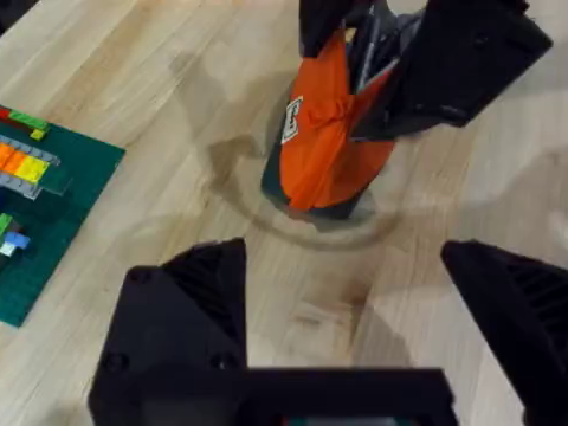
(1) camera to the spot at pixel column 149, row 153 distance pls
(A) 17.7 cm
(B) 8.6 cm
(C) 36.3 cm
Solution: C
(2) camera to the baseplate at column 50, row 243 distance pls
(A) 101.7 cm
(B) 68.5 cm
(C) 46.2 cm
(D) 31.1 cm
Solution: D
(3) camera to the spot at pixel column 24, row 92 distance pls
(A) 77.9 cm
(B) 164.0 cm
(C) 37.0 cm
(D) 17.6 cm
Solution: C
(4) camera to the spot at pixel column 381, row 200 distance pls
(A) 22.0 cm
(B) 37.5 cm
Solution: B
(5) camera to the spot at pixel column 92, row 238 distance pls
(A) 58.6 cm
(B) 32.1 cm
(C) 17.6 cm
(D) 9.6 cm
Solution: B
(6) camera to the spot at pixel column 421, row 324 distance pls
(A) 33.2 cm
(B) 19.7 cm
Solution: A
